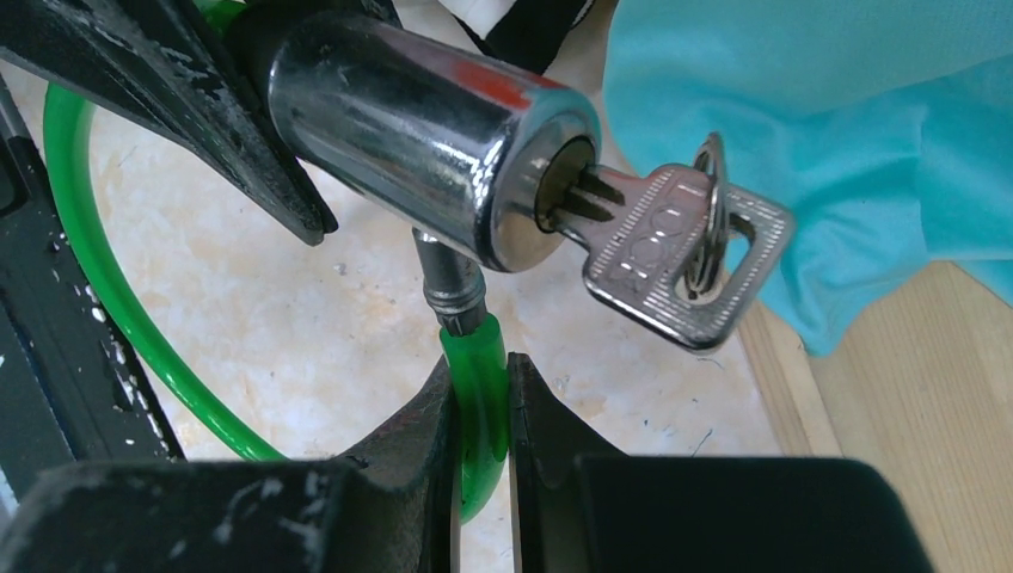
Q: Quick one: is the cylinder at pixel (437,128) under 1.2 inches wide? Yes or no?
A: yes
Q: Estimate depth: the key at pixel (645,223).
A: ~2.0 inches
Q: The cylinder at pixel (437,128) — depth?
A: ~2.0 inches
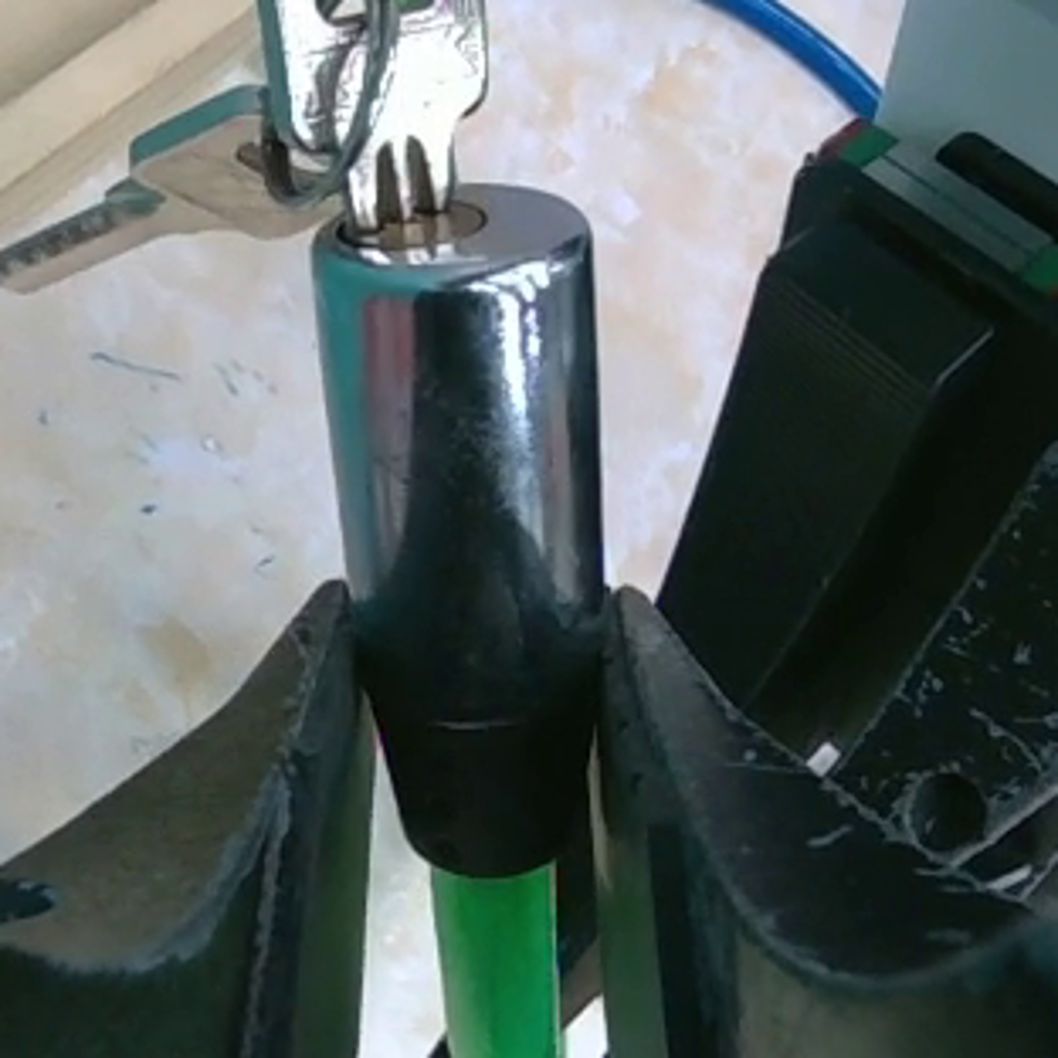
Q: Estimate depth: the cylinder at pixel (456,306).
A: ~4.4 inches
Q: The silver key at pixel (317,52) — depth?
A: ~4.5 inches
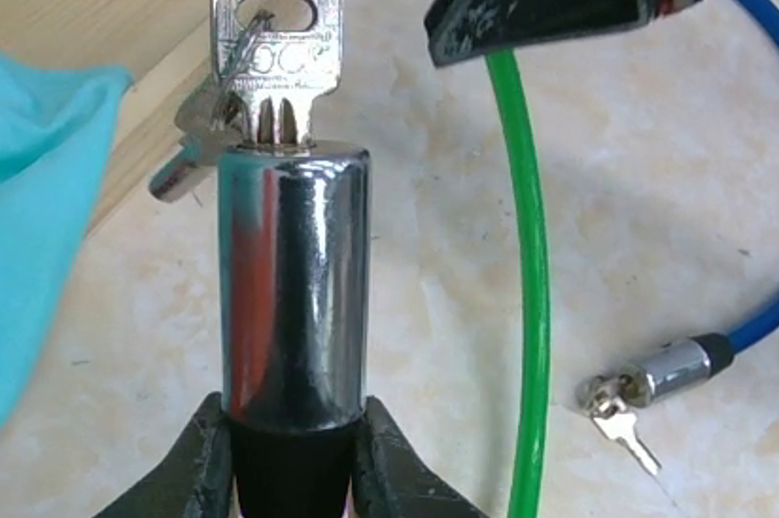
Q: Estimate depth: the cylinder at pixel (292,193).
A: ~4.2 inches
